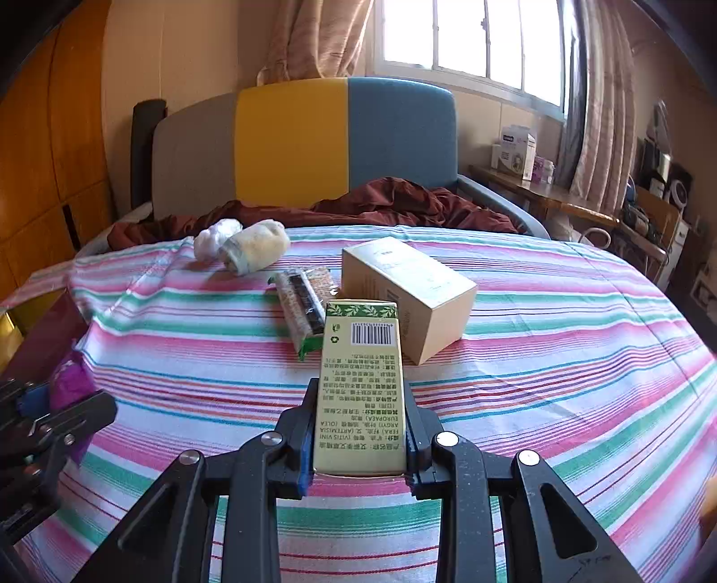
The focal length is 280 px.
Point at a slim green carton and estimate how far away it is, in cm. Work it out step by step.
Position in the image: (361, 386)
Endpoints: (319, 388), (403, 388)
Span in pixels = 403 − 319 = 84 px
Real span ≈ 2.9 cm
Depth = focal length × real span / span in pixels = 280 × 2.9 / 84 = 9.7 cm
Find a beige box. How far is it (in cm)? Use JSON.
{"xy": [412, 292], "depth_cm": 16.8}
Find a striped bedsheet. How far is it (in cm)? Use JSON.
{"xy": [560, 359], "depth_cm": 18.5}
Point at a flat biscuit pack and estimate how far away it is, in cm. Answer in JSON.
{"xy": [303, 310], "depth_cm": 19.9}
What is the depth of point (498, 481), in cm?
6.1
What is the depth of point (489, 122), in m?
0.96
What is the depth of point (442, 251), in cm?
33.0
